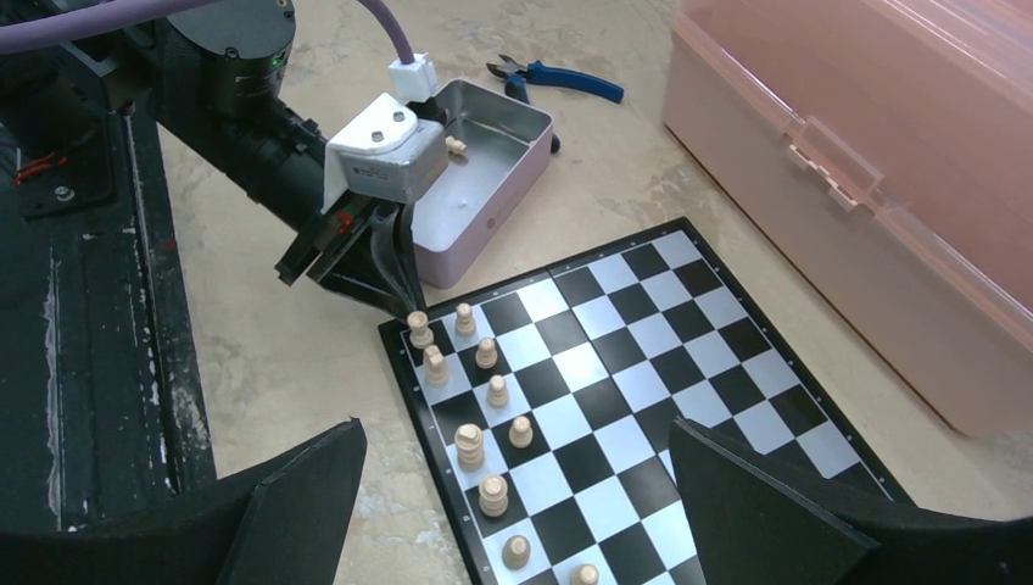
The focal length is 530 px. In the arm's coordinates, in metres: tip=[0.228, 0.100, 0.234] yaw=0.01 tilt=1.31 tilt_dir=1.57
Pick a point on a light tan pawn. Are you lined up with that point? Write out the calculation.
Light tan pawn: at (492, 488)
Going straight down, the gripper lands at: (503, 541)
Offset right in the picture ≈ -0.007 m
Offset up in the picture ≈ 0.024 m
Picture right, in the arm's axes = (cos(yaw), sin(yaw)) = (cos(0.01), sin(0.01)) = (1.000, 0.010)
Picture up, in the arm's axes = (-sin(yaw), cos(yaw)) = (-0.010, 1.000)
Move = offset right * picture right + offset up * picture up = -0.007 * (1.000, 0.010) + 0.024 * (-0.010, 1.000) = (-0.007, 0.024) m
Target = tip + move = (0.228, 0.100) + (-0.007, 0.024) = (0.221, 0.124) m
Length of the move = sqrt((-0.007)^2 + 0.024^2) = 0.025 m
Lined up (within 0.02 m)? 0.025 >= 0.02, so no
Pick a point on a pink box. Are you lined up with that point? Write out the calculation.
Pink box: at (848, 104)
Going straight down, the gripper lands at: (503, 541)
Offset right in the picture ≈ 0.234 m
Offset up in the picture ≈ 0.261 m
Picture right, in the arm's axes = (cos(yaw), sin(yaw)) = (cos(0.01), sin(0.01)) = (1.000, 0.010)
Picture up, in the arm's axes = (-sin(yaw), cos(yaw)) = (-0.010, 1.000)
Move = offset right * picture right + offset up * picture up = 0.234 * (1.000, 0.010) + 0.261 * (-0.010, 1.000) = (0.231, 0.263) m
Target = tip + move = (0.228, 0.100) + (0.231, 0.263) = (0.459, 0.363) m
Length of the move = sqrt(0.231^2 + 0.263^2) = 0.350 m
Lined up (within 0.02 m)? 0.350 >= 0.02, so no
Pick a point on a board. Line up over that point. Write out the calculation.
Board: at (640, 344)
Going straight down, the gripper lands at: (503, 541)
Offset right in the picture ≈ 0.102 m
Offset up in the picture ≈ 0.142 m
Picture right, in the arm's axes = (cos(yaw), sin(yaw)) = (cos(0.01), sin(0.01)) = (1.000, 0.010)
Picture up, in the arm's axes = (-sin(yaw), cos(yaw)) = (-0.010, 1.000)
Move = offset right * picture right + offset up * picture up = 0.102 * (1.000, 0.010) + 0.142 * (-0.010, 1.000) = (0.101, 0.143) m
Target = tip + move = (0.228, 0.100) + (0.101, 0.143) = (0.329, 0.243) m
Length of the move = sqrt(0.101^2 + 0.143^2) = 0.175 m
Lined up to begin with (within 0.02 m)? 0.175 >= 0.02, so no
